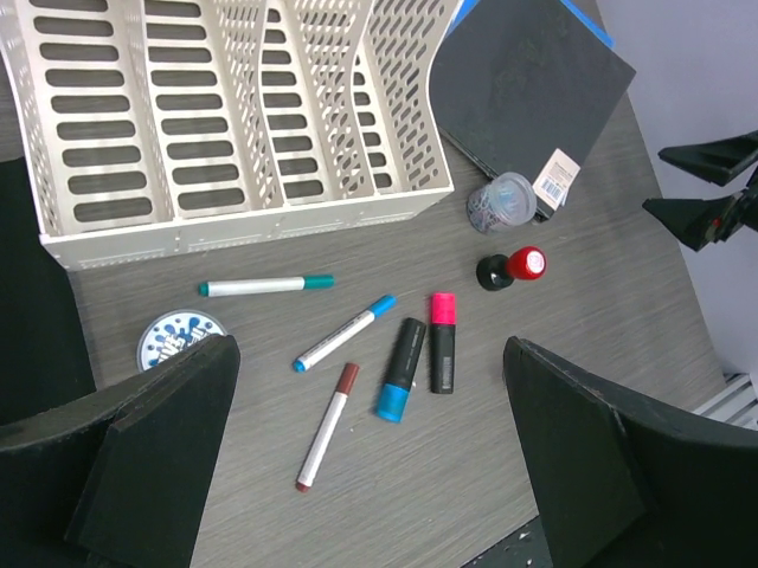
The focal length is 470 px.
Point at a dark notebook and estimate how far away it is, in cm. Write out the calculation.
Location: (527, 85)
Edges: (456, 28), (591, 147)
Apparent span = √((591 − 456)² + (147 − 28)²) = 180 px
Actual span ≈ 23.2 cm
Depth = focal length × actual span ÷ apparent span = 470 × 23.2 ÷ 180 = 60.6 cm
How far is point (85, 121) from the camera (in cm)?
38.9
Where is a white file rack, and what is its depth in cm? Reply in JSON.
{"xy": [191, 124], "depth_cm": 42.6}
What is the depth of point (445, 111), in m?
0.55
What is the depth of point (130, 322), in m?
0.38
